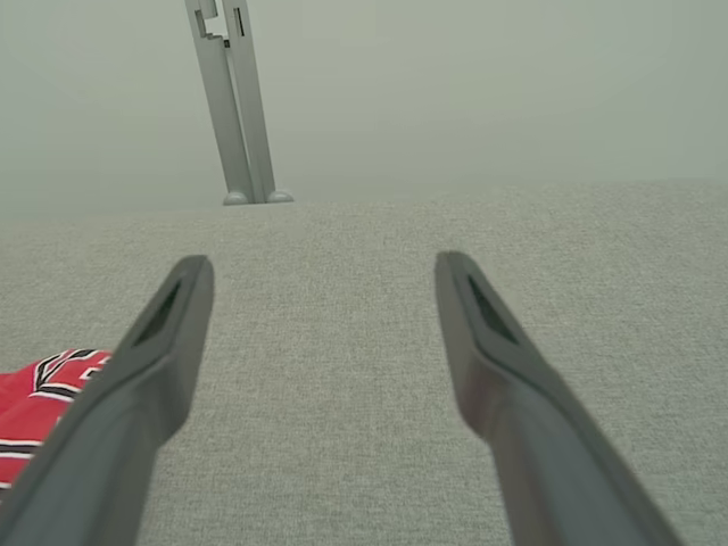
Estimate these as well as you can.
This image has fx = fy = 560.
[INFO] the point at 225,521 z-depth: 25.5 centimetres
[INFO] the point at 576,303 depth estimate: 36.5 centimetres
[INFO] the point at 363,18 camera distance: 68.1 centimetres
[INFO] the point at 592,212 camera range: 46.5 centimetres
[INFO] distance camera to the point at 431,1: 66.9 centimetres
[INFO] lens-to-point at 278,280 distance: 39.7 centimetres
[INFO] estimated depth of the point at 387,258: 41.8 centimetres
